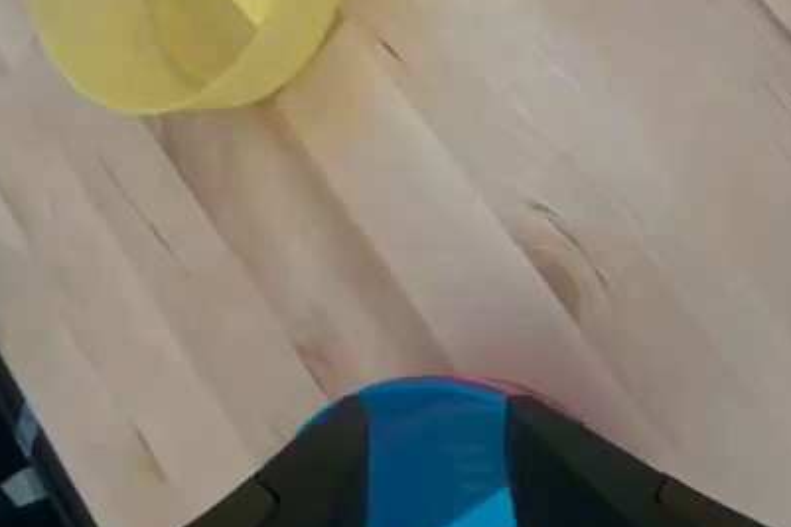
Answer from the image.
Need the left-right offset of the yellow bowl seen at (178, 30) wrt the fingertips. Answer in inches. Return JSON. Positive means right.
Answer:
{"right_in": -3.7}
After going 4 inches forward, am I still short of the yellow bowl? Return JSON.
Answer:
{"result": true}
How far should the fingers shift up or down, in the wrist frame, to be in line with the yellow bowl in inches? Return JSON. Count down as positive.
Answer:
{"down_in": -2.8}
